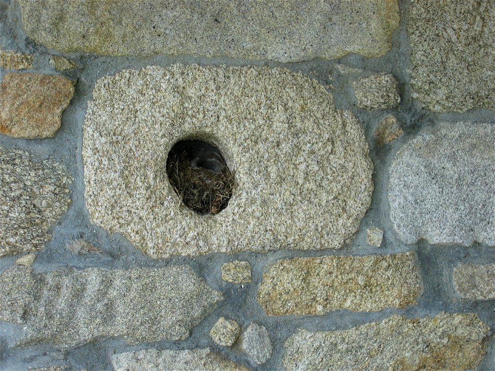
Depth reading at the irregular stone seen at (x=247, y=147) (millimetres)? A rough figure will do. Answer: 1146 mm
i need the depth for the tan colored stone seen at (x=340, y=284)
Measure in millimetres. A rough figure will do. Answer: 1196 mm
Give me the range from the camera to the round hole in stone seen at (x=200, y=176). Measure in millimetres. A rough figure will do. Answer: 1207 mm
